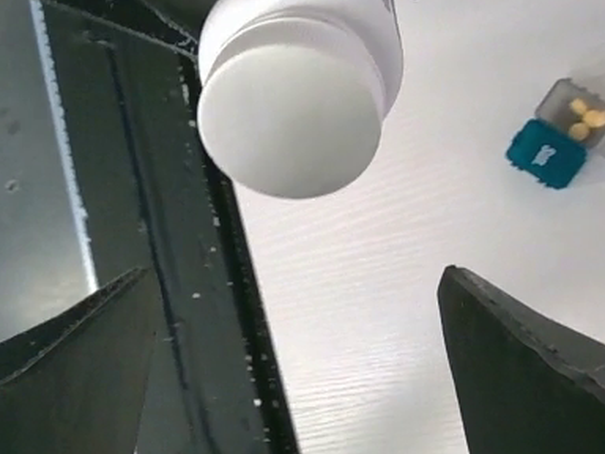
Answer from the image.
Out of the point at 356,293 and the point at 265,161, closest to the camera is the point at 265,161.
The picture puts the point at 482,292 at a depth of 124 mm.
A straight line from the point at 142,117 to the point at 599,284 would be 345 mm long.
